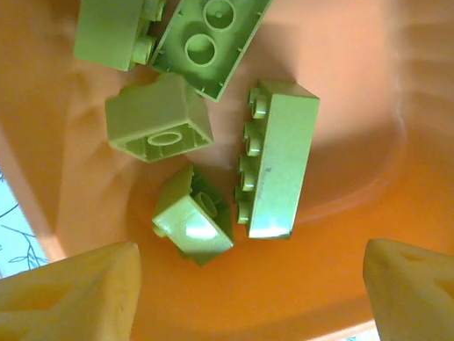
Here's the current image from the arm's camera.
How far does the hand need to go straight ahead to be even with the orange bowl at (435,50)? around 0.074 metres
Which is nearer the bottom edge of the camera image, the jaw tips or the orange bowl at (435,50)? the jaw tips
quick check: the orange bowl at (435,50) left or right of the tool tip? right
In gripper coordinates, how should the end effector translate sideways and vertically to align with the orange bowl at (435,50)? right 0.078 metres, up 0.040 metres
